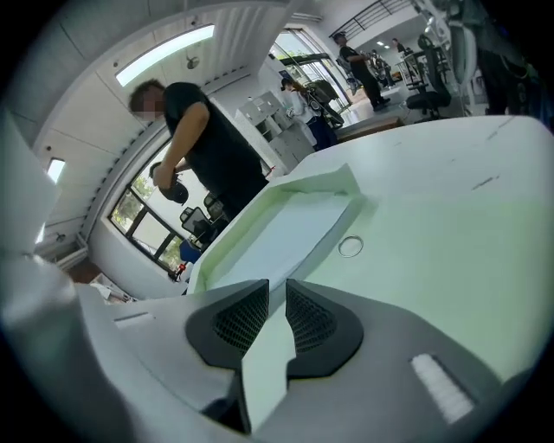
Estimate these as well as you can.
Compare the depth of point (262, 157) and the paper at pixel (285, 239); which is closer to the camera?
The paper at pixel (285, 239).
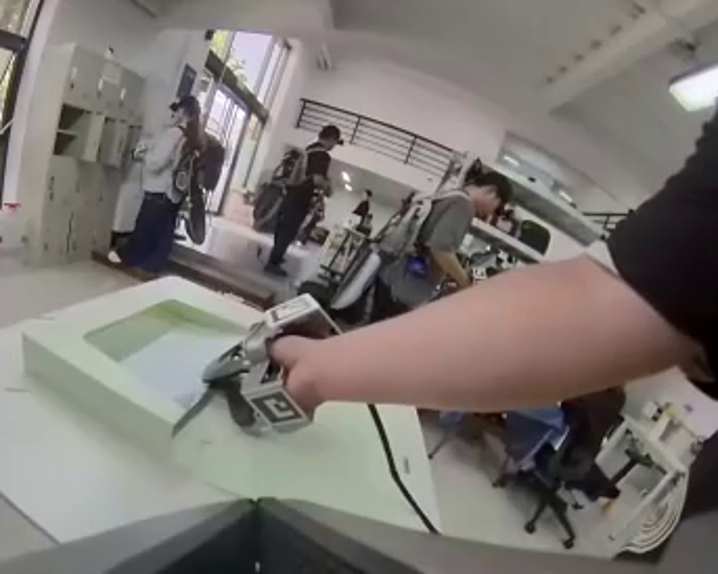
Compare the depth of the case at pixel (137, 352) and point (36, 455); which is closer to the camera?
Point (36, 455).
